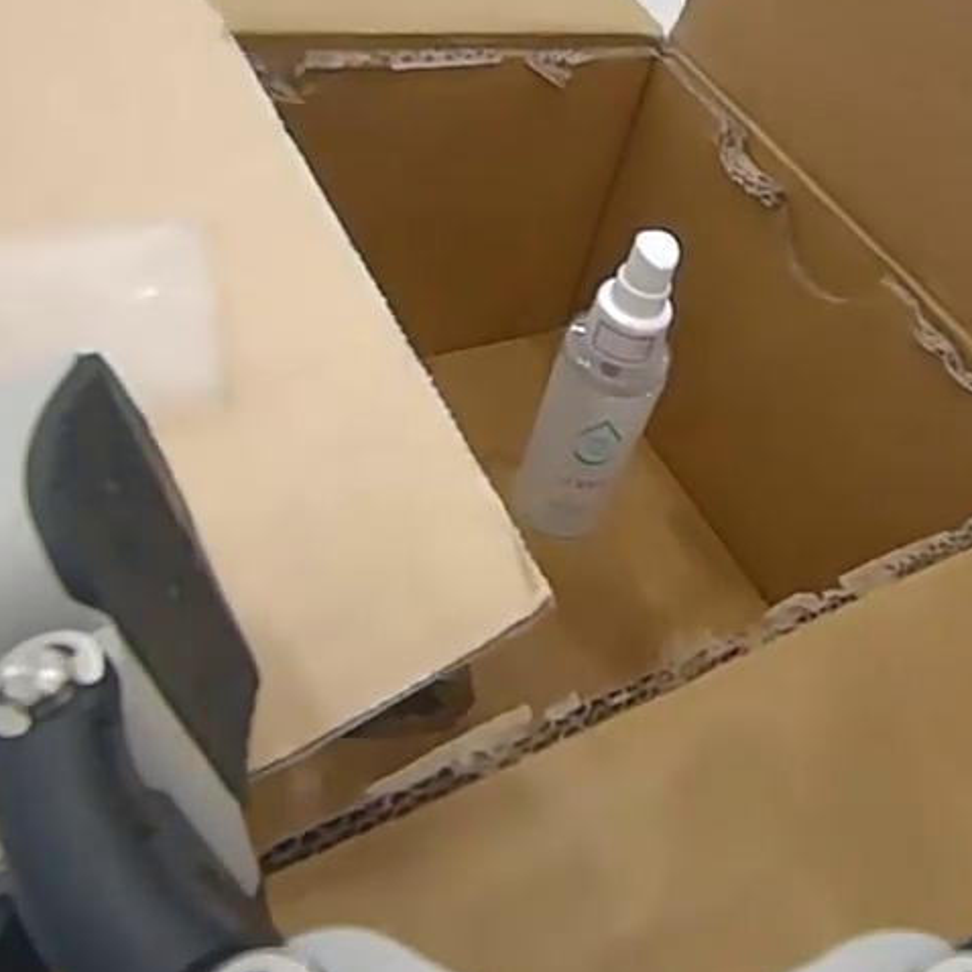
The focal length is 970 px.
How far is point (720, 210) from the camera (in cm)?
36.8
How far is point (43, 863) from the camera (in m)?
0.07
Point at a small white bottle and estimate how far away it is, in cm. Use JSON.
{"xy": [611, 369], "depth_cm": 32.1}
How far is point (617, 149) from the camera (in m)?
0.41
